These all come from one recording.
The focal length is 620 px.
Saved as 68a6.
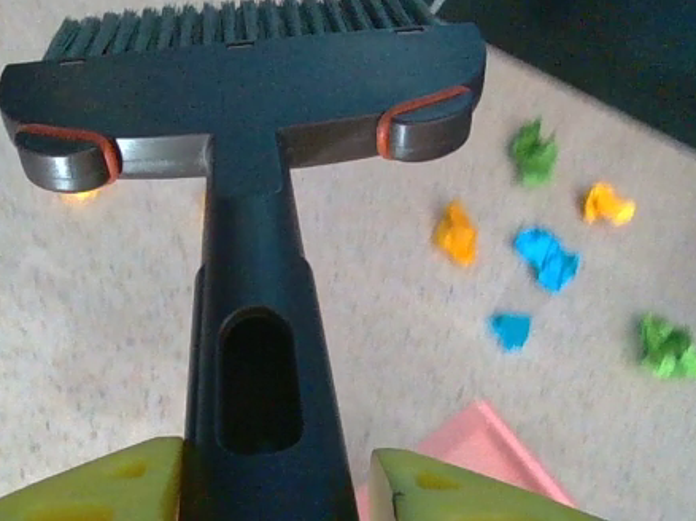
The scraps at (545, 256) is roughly 34 mm across.
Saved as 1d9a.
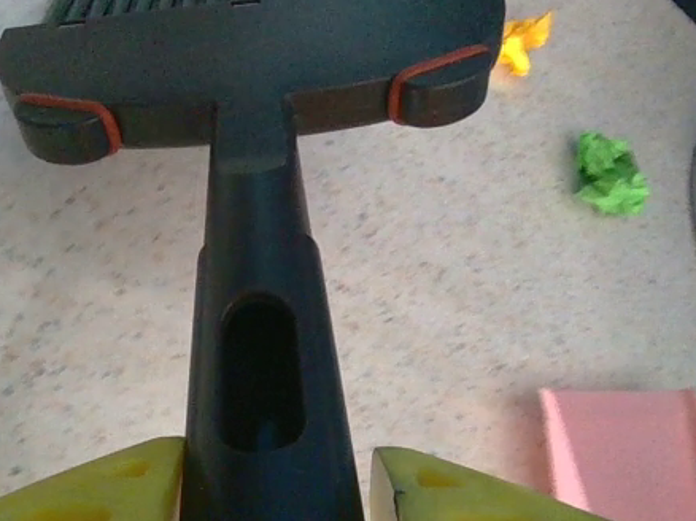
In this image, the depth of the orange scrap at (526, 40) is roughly 375 mm.
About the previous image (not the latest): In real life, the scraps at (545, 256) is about 59 mm long.
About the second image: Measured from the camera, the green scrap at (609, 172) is 376 mm away.
